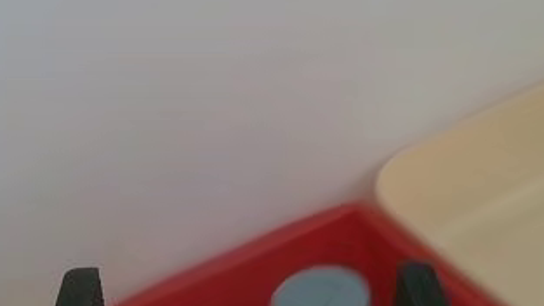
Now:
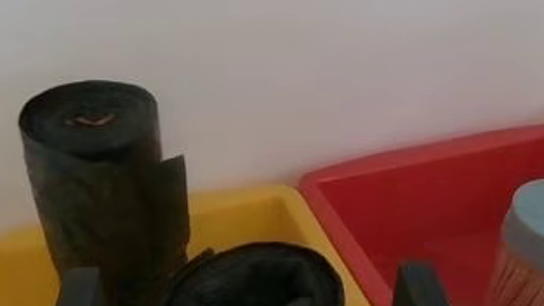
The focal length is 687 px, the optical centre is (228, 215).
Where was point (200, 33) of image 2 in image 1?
out of view
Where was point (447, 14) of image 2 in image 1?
[191, 144]
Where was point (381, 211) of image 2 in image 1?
out of view
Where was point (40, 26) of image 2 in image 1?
out of view
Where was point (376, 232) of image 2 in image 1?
out of view
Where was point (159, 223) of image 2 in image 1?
out of view
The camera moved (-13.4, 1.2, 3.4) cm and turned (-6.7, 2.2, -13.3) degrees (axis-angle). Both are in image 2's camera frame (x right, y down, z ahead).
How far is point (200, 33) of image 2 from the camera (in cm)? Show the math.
Match in image 1: out of view, so can't triangulate
Estimated depth ≈ 30.2 cm
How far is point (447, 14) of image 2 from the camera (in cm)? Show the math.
Match in image 1: (191, 144)
Lens distortion: small
Without the rotation = (191, 144) rotated by (6.7, -2.2, 13.3) degrees = (191, 52)
Disparity in x = 191 − 447 = -256 px
Pixels from centre = 191 − 228 = -37 px
Depth = (focal length × move right − pixels from centre × move ahead) / disparity = (687 × (-13.4) − (-37) × 3.4) / (-256) = (-9205.8 − (-125.8)) / (-256) = -9080 / (-256) = 35.5 cm
